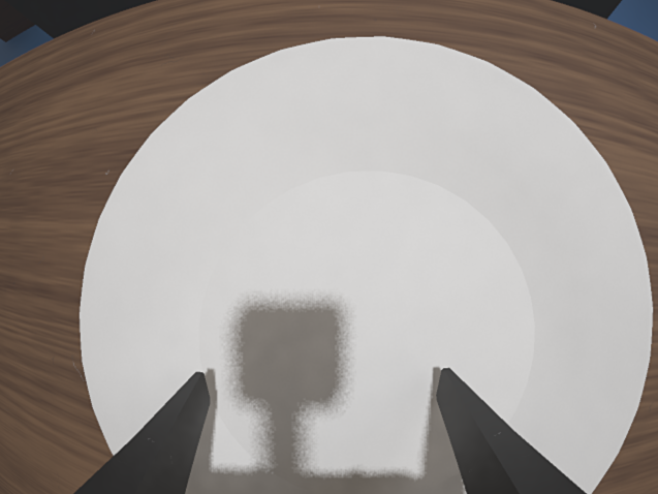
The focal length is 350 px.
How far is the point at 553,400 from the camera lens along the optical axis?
0.102 meters

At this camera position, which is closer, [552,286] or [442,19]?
[552,286]

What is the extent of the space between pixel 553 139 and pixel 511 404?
0.324 ft

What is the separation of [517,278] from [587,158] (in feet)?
0.172

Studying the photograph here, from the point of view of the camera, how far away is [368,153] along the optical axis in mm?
121

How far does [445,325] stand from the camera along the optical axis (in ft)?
0.375

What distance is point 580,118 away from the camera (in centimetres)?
12.0

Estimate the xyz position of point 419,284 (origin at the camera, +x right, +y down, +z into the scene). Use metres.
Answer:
(0.032, 0.013, 0.117)

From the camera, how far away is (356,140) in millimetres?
121

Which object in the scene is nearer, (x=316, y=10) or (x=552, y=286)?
(x=552, y=286)

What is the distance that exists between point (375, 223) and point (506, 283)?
0.174 feet

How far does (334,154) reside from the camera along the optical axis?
122 mm

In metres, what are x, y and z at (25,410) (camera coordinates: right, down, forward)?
(-0.183, 0.098, 0.134)

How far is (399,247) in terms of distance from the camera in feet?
0.390

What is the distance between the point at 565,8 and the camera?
0.126 m

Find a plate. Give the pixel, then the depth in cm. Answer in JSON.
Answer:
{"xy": [365, 286], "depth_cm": 11.9}

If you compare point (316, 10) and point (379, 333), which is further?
point (316, 10)

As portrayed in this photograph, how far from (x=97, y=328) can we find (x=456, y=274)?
0.137 m
